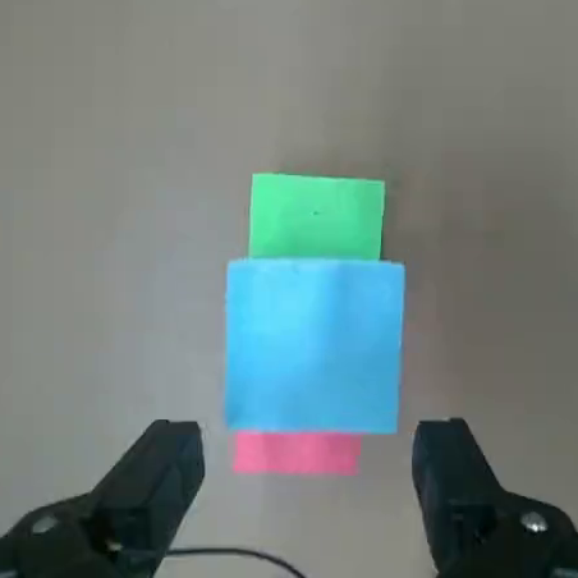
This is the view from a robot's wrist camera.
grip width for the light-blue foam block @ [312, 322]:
6.2 cm
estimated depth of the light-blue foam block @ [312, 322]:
17.5 cm
